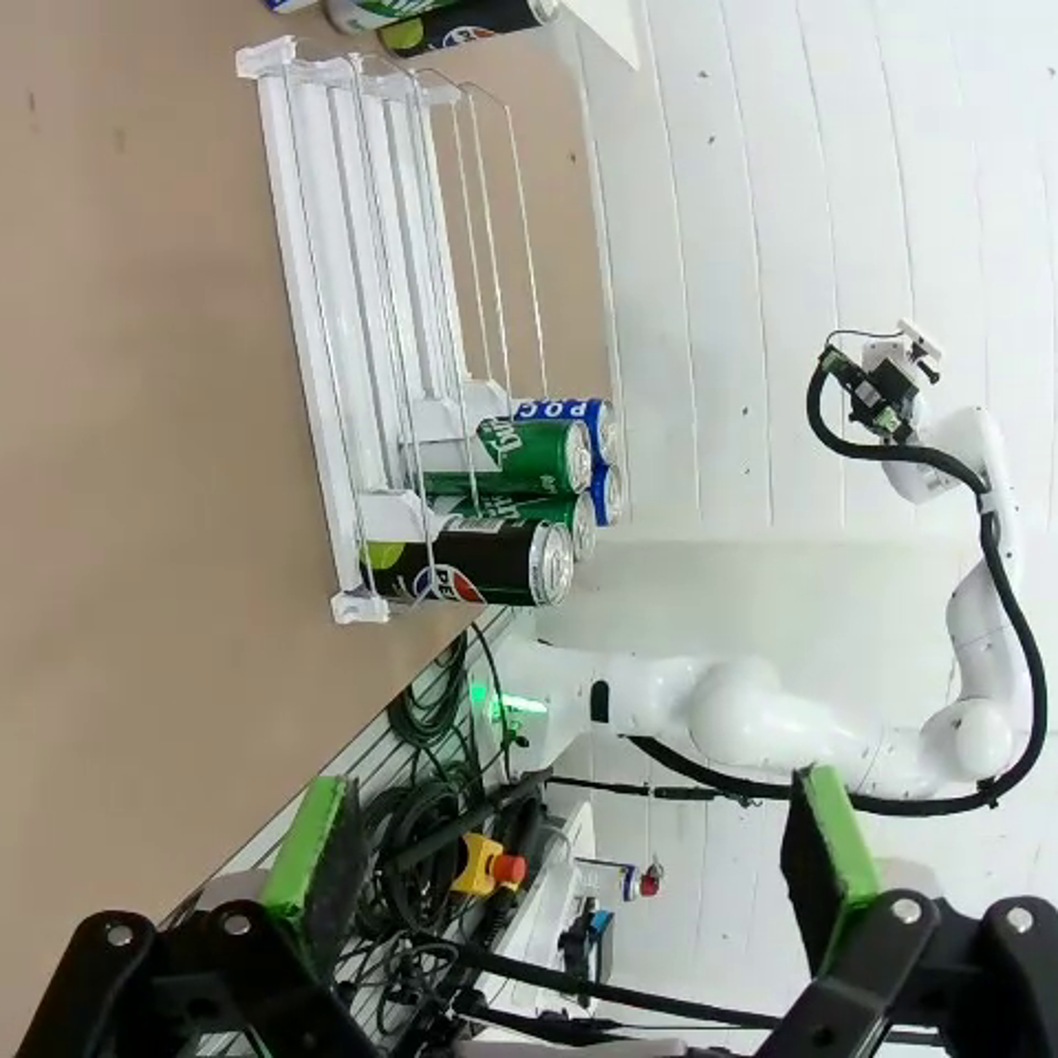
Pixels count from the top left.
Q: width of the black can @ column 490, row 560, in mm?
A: 53 millimetres
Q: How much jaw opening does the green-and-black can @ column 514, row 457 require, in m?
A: 0.051 metres
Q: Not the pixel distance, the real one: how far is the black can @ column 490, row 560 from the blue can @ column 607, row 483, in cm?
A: 16.9 centimetres
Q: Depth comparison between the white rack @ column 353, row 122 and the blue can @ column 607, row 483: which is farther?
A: the blue can
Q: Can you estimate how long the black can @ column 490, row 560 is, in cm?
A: 13.4 centimetres
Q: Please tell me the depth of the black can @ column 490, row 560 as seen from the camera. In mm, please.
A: 488 millimetres
